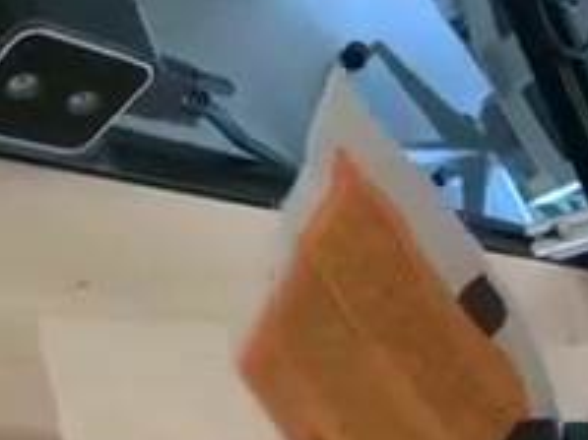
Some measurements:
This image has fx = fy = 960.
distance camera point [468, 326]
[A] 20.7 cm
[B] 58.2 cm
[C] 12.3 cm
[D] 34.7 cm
C
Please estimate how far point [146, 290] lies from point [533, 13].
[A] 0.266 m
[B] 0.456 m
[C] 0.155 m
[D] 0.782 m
B
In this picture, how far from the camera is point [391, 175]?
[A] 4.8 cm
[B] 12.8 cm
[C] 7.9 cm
B
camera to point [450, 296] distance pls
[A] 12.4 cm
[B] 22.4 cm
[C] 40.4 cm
A
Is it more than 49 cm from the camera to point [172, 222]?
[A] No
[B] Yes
A
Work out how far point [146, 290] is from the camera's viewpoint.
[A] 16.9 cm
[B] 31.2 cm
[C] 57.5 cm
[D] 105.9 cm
B
